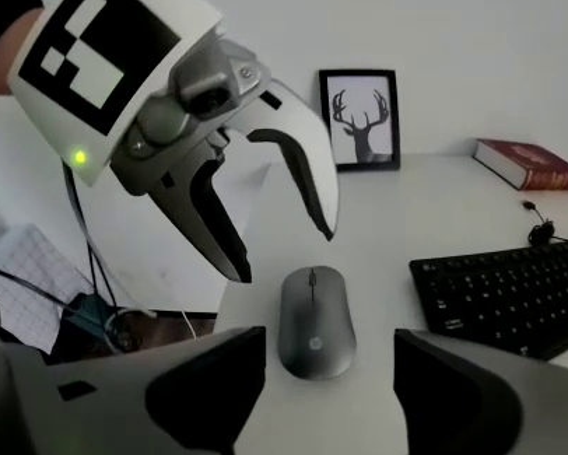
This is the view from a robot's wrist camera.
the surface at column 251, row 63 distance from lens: 11.3 centimeters.
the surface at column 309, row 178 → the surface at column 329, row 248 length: 13.6 centimeters.
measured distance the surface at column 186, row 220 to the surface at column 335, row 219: 10.1 centimeters.
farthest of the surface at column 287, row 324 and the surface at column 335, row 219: The surface at column 287, row 324.
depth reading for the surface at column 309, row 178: 13.6 centimeters.
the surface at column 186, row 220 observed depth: 14.0 centimeters.
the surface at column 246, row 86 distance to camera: 11.6 centimeters.
